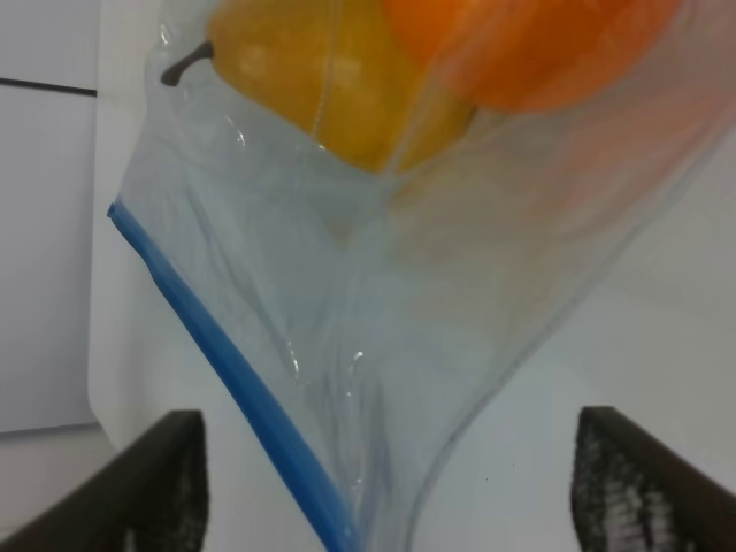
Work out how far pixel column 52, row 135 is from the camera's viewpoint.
67.2 cm
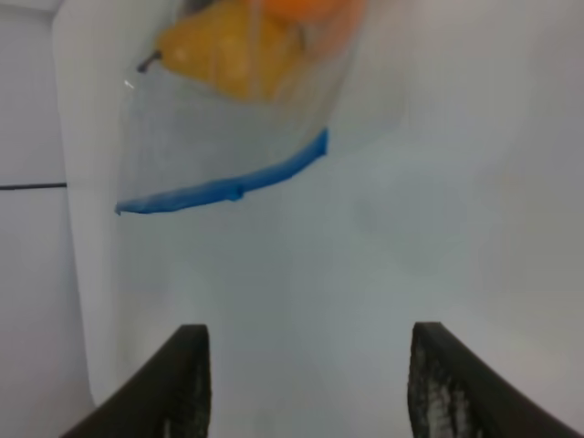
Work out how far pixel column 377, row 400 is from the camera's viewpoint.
32.7 cm
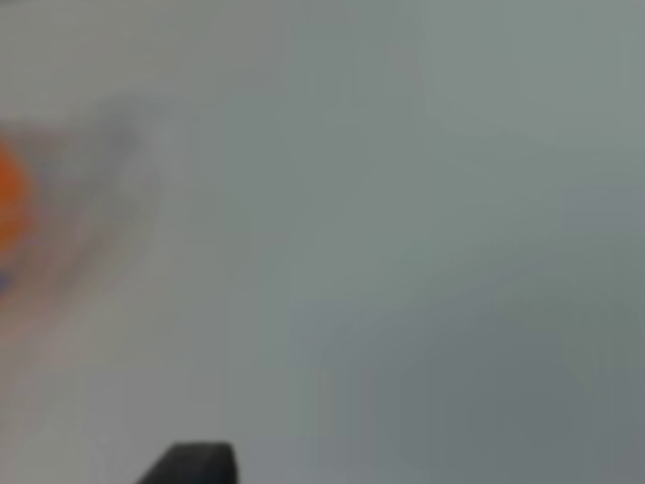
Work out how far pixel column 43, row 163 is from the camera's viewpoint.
63.2 cm
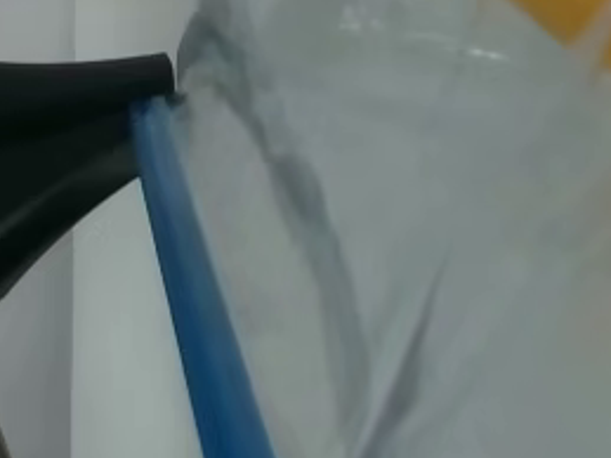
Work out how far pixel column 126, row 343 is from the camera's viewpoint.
63.0 cm
